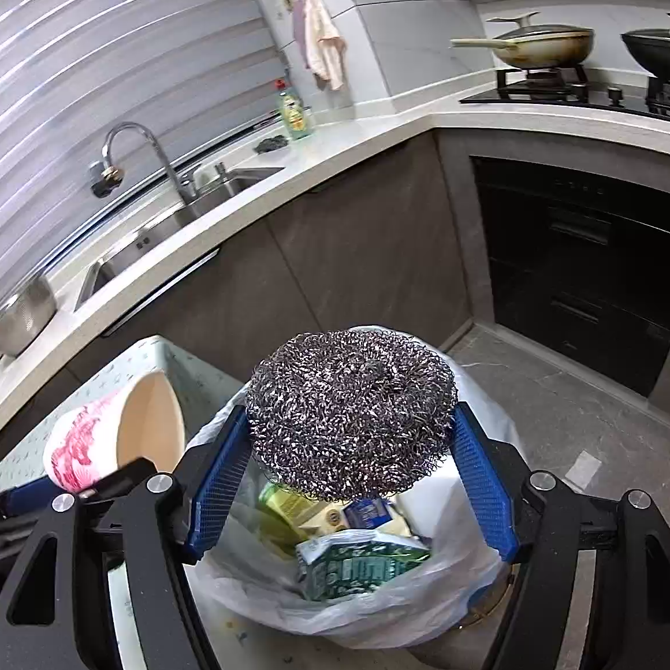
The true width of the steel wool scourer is 6.7 cm.
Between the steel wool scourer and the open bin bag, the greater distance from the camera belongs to the open bin bag.
